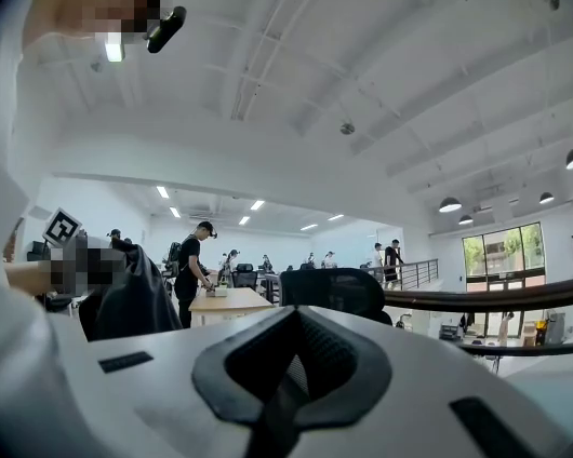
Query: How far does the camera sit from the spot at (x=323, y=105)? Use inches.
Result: 84.1 inches
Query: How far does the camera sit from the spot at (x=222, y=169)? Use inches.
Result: 85.6 inches
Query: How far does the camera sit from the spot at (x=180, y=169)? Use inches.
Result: 75.3 inches
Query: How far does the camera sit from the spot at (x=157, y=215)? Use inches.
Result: 206.9 inches
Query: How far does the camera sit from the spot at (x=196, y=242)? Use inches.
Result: 77.3 inches
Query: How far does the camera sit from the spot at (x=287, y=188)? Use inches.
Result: 103.5 inches
